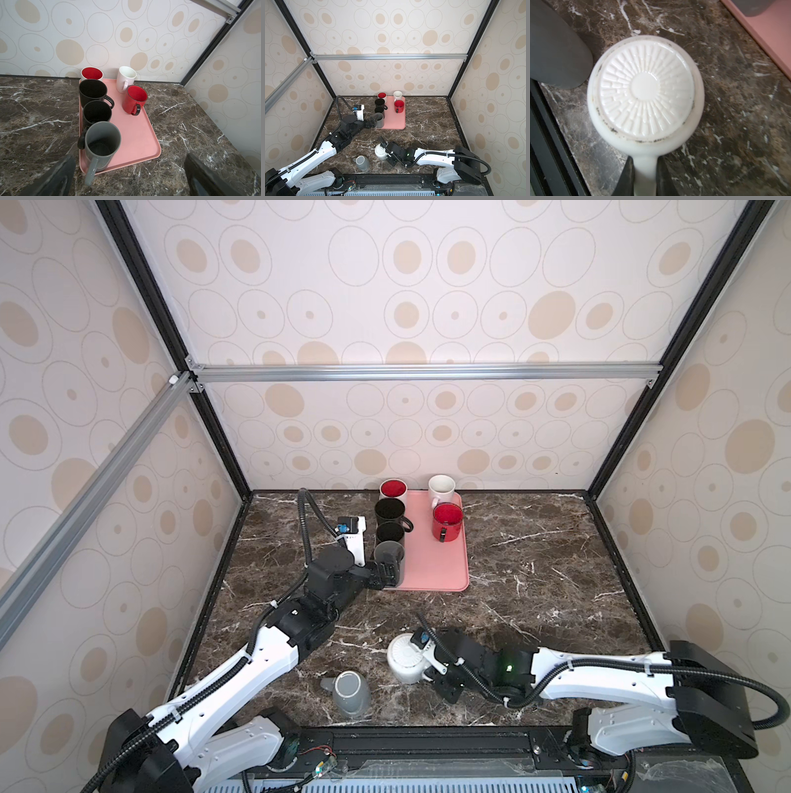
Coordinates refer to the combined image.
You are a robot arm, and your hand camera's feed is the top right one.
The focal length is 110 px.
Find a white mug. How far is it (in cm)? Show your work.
Position in the image: (645, 91)
Opposite edges: (615, 44), (676, 148)
Span in pixels = √((676 - 615)² + (148 - 44)²) = 121 px
Physical span ≈ 8.5 cm
Depth = focal length × physical span / span in pixels = 110 × 8.5 / 121 = 7.7 cm
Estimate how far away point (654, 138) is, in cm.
6.9
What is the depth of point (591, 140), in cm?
16.0
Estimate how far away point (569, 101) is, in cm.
17.1
